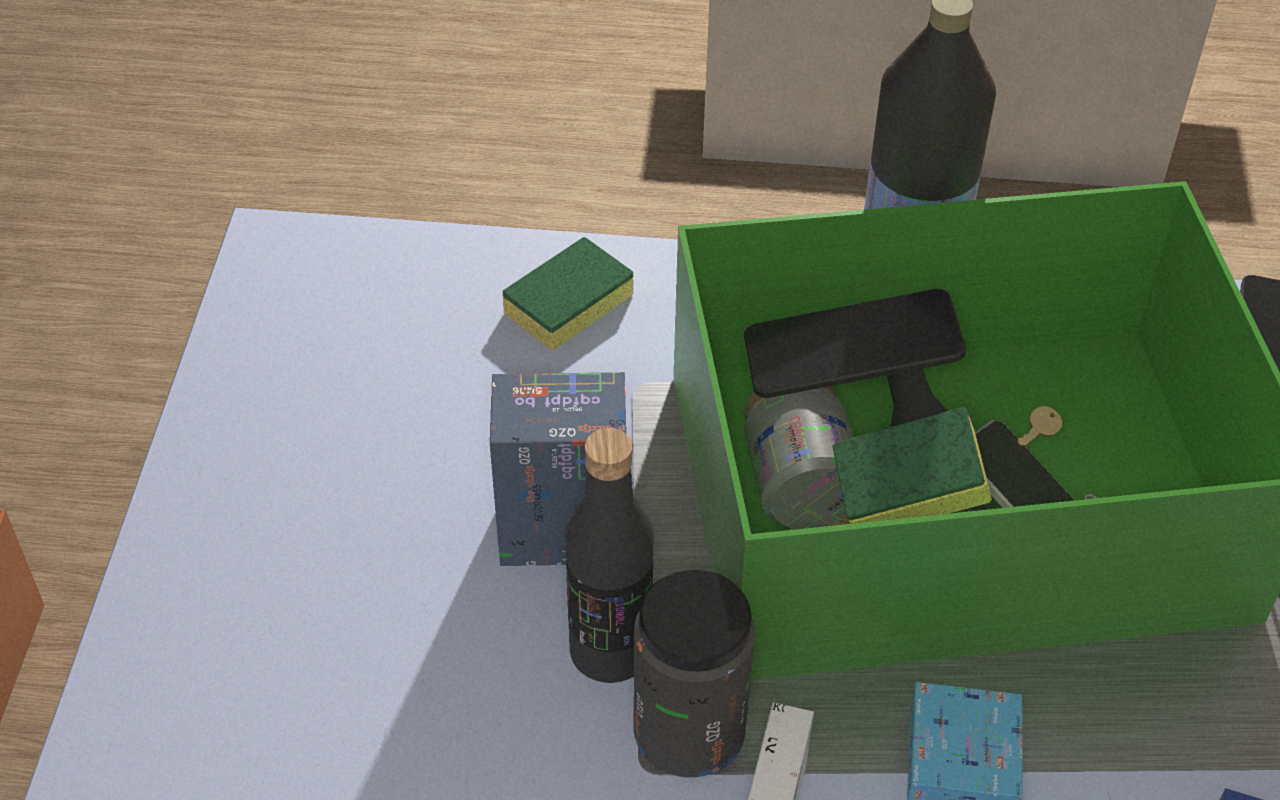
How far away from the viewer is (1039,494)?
1.384 meters

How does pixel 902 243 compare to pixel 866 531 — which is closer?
pixel 866 531

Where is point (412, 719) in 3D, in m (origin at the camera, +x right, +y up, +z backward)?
(-0.162, -0.227, -1.304)

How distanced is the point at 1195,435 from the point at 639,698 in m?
0.518

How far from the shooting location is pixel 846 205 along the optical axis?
118.74 inches

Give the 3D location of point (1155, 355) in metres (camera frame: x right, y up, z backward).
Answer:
(0.426, 0.037, -1.515)

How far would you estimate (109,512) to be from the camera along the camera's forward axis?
2587 mm

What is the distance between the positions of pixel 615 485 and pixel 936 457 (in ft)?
0.770

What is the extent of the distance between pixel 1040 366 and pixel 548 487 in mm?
457

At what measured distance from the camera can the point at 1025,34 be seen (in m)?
2.834

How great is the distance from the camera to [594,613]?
126.0cm

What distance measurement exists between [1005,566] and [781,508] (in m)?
0.170

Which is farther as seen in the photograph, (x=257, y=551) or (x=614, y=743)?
(x=257, y=551)

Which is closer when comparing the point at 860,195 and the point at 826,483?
the point at 826,483

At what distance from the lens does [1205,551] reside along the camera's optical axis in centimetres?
127.9

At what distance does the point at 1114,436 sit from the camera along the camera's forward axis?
147.6 centimetres

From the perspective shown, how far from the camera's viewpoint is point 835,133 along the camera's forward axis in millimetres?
3018
